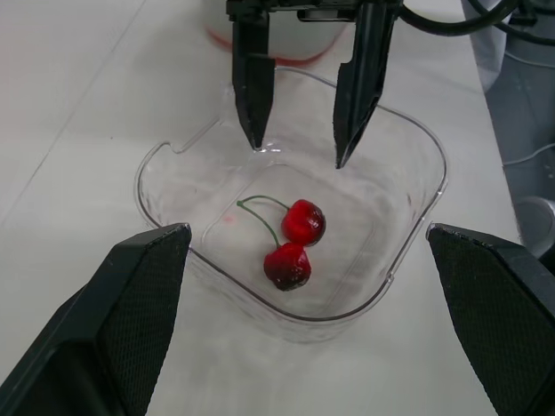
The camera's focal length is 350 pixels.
Comparing pixel (117,53) with pixel (177,230), the nearer to the camera is pixel (177,230).
Comparing pixel (270,405) and pixel (521,379), the more distant object is pixel (270,405).
Pixel (300,197) sits 276 mm from the camera.
